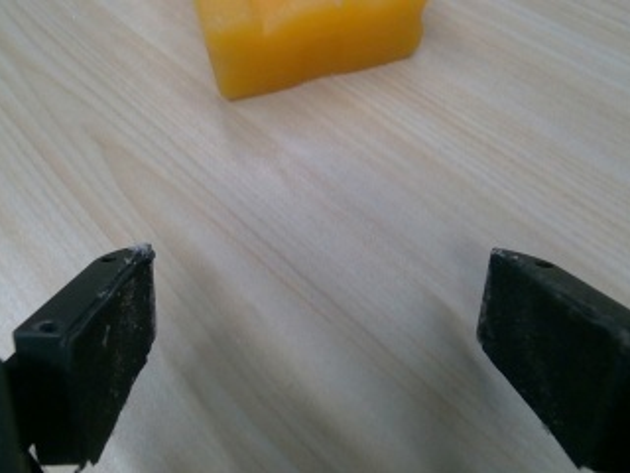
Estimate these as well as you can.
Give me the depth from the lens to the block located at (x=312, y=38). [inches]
Depth: 5.0 in.
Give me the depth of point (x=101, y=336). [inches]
Depth: 2.6 in.
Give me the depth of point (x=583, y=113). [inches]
Depth: 5.6 in.
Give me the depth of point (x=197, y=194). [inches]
Depth: 5.1 in.
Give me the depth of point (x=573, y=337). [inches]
Depth: 2.9 in.
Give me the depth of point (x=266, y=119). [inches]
Depth: 5.5 in.
